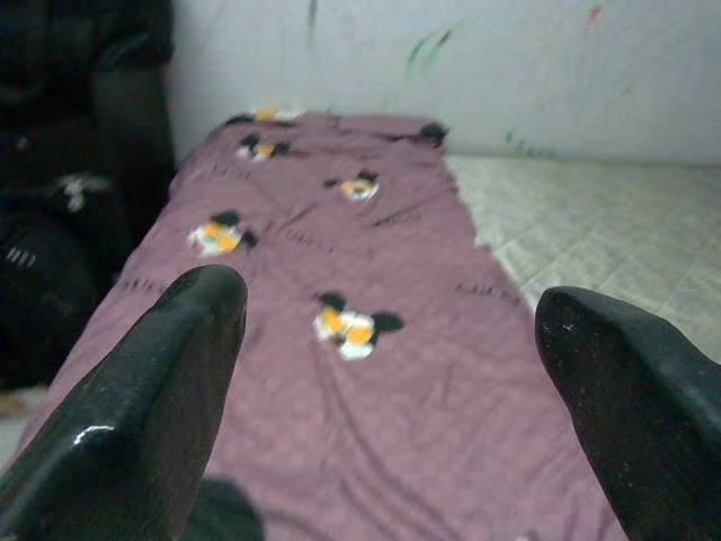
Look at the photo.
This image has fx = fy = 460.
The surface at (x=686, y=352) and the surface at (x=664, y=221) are 1167 mm apart.
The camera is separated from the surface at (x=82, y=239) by 1006 mm.
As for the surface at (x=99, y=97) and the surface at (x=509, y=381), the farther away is the surface at (x=99, y=97).
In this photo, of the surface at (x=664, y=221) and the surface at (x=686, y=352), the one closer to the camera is the surface at (x=686, y=352).
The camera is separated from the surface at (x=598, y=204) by 1092 mm.
